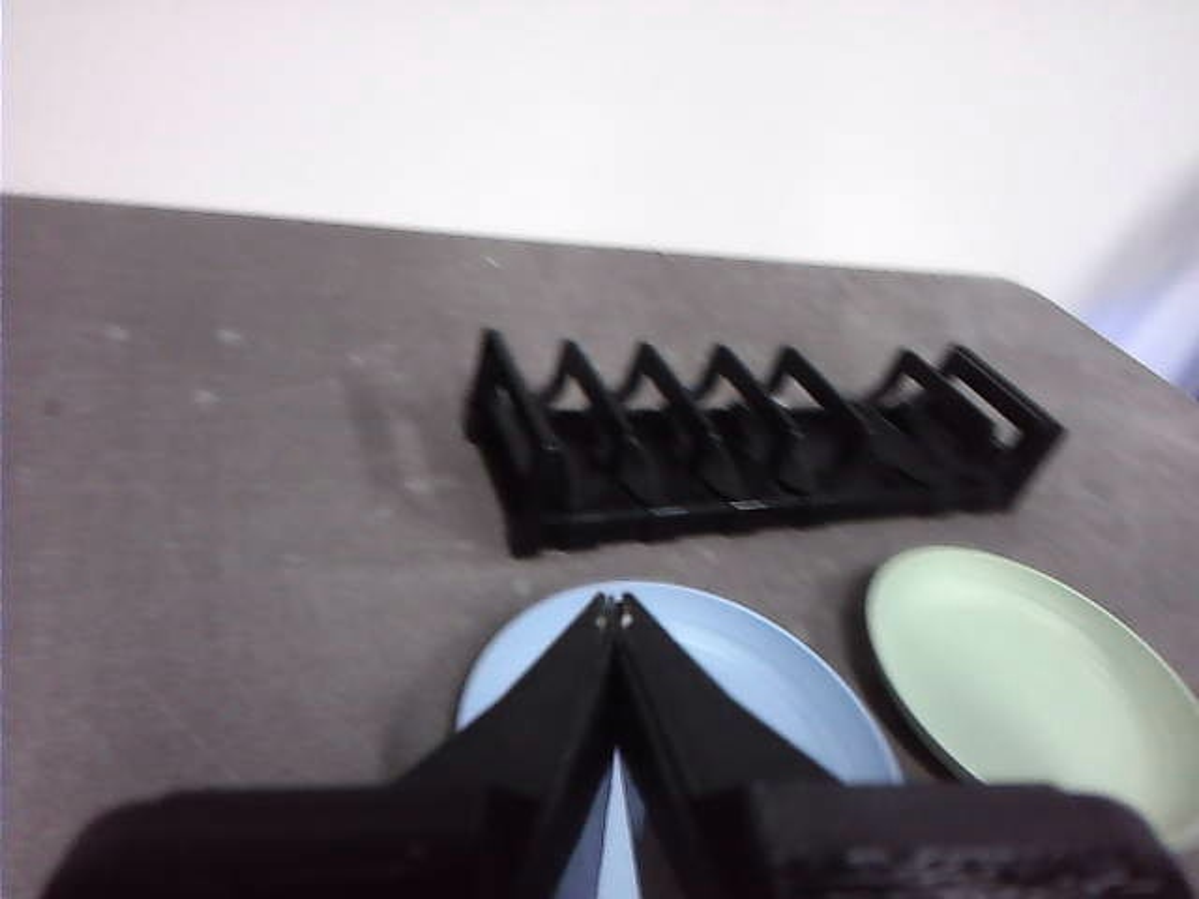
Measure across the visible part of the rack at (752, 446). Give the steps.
Physical size ≈ 40.4 cm
Edge pixels: (472, 442), (1043, 461)
Apparent size = √((1043 - 472)² + (461 - 442)²) = 571 px
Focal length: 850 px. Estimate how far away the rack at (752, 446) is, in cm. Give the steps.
Distance = focal length · physical size / apparent size = 850 · 40.4 / 571 = 60.1 cm
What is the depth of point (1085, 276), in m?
1.145
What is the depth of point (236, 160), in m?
0.664
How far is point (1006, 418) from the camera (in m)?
0.632
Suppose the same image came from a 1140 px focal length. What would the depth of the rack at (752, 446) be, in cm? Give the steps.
Distance = focal length · physical size / apparent size = 1140 · 40.4 / 571 = 80.7 cm
